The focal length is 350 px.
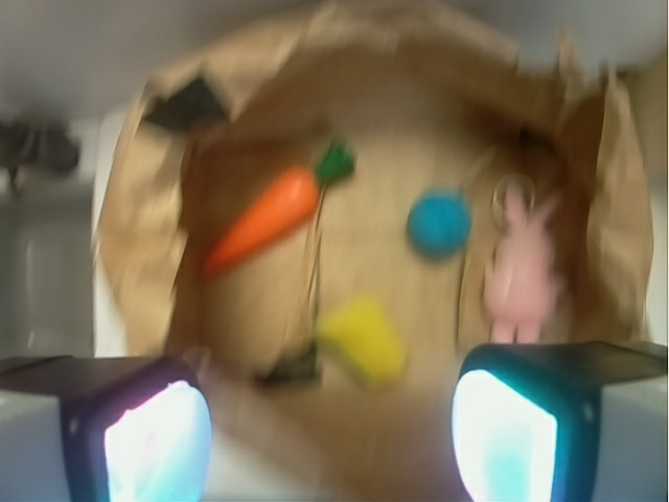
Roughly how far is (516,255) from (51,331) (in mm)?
385

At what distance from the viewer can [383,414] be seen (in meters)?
0.241

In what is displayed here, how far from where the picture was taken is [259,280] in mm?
250

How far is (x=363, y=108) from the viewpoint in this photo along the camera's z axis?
23.9 centimetres

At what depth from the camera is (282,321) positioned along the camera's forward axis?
247 millimetres

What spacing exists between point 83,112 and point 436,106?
0.272m

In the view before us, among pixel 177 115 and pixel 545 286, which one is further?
pixel 545 286

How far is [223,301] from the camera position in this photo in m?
0.250

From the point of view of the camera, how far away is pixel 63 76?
0.220 m

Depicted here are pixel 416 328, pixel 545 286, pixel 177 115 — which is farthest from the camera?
pixel 416 328

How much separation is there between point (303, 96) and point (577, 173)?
0.582 feet

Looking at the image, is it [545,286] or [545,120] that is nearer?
[545,120]

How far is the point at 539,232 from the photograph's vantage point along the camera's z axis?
8.41 inches

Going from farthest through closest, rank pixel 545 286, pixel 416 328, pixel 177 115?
pixel 416 328 → pixel 545 286 → pixel 177 115

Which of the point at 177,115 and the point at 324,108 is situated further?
the point at 324,108

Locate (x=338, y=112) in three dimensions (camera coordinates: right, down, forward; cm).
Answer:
(1.4, -10.1, 24.1)

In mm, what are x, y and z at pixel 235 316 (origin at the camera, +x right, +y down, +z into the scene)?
(-60, 44, 249)

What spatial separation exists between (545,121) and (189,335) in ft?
0.842

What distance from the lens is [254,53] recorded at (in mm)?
153

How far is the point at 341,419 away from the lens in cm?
24.2

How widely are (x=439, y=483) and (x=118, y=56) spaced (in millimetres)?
363

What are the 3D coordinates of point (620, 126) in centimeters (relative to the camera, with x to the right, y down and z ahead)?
(13.0, -5.6, 13.5)

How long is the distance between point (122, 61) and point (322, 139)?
0.143 metres
